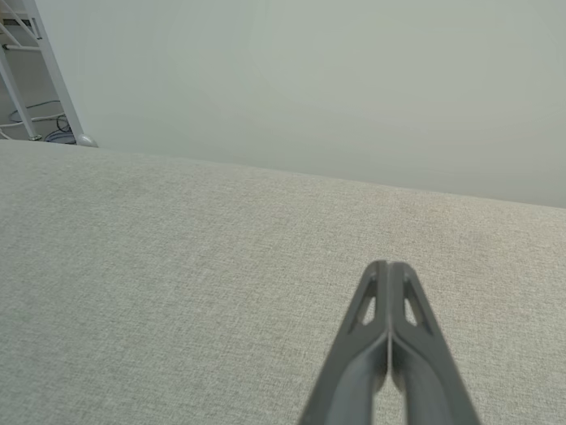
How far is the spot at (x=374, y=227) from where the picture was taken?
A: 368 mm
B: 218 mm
A
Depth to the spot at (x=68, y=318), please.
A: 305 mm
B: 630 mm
A
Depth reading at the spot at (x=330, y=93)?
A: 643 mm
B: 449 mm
A
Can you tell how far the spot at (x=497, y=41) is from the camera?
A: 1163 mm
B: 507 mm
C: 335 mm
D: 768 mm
B
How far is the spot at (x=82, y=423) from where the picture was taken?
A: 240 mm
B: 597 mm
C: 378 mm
A
